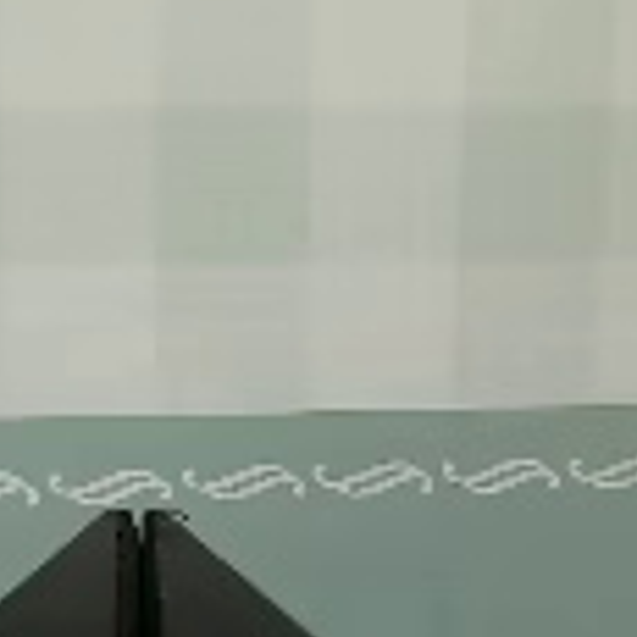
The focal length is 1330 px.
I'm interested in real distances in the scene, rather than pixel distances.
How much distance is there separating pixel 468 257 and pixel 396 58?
0.055 m

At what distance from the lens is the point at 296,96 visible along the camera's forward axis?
34.0 cm

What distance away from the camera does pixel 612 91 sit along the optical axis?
35.9 centimetres

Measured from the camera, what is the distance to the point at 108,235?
33.3 centimetres

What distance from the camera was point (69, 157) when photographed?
329mm

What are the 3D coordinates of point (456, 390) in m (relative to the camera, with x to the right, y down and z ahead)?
(0.036, 0.019, 0.360)

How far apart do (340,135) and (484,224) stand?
0.148 ft

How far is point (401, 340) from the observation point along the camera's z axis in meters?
0.355

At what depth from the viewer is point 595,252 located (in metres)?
0.364

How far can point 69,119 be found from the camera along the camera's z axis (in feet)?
1.074

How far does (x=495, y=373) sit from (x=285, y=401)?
0.057 m

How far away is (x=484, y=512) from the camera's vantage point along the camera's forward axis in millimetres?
367

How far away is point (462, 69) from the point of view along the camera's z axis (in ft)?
1.145

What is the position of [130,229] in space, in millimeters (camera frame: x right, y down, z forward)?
(-47, -23, 334)

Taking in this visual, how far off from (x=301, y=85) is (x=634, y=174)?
92mm

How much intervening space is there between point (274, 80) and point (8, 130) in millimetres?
68

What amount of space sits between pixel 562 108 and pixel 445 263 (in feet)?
0.164

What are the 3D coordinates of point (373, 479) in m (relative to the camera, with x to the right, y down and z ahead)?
(0.015, 0.043, 0.359)
